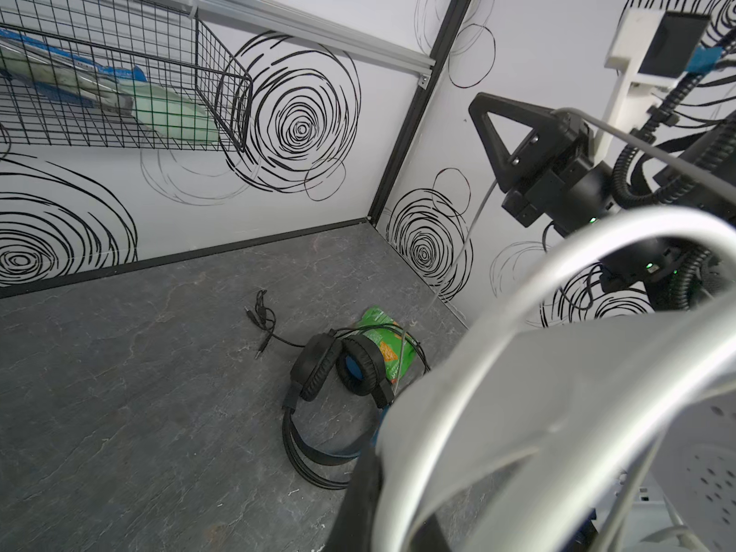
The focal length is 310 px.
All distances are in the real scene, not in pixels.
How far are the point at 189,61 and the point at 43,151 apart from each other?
9.07 inches

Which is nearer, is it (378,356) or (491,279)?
(378,356)

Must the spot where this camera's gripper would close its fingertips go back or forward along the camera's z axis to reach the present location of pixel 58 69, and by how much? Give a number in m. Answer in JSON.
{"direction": "forward", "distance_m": 0.178}

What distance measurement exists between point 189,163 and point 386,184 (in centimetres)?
52.1

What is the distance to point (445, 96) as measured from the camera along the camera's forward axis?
0.756 m

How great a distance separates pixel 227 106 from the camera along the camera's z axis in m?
0.551

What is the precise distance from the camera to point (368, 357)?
51.2 cm

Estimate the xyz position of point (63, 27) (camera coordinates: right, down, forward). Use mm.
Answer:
(-333, -256, 366)

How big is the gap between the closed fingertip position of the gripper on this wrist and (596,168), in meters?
0.262

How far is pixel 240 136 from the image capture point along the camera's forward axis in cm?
58.1

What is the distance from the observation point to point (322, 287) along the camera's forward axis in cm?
71.3

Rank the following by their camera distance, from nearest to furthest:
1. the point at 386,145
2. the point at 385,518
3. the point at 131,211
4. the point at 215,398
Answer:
the point at 385,518
the point at 215,398
the point at 131,211
the point at 386,145

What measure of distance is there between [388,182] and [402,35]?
0.349 m

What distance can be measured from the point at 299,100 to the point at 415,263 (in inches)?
20.43

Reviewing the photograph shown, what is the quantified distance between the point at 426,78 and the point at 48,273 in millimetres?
834

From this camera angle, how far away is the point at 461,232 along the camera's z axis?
2.652 feet

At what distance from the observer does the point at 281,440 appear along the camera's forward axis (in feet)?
1.563

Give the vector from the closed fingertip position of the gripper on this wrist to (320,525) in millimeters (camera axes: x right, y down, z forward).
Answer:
(-69, 267, 328)

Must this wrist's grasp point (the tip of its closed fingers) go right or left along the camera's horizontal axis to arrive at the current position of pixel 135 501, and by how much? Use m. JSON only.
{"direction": "left", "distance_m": 0.283}

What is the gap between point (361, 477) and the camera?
78mm

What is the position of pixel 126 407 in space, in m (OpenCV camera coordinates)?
(-0.330, 0.169, 0.444)

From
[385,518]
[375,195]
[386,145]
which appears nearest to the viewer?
[385,518]

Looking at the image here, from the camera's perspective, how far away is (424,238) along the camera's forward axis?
0.901 meters

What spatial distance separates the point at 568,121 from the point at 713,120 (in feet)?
1.453

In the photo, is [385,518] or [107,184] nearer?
[385,518]

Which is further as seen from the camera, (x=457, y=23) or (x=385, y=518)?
(x=457, y=23)

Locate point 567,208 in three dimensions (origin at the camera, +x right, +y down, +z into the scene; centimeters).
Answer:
(16.4, -5.2, 24.2)
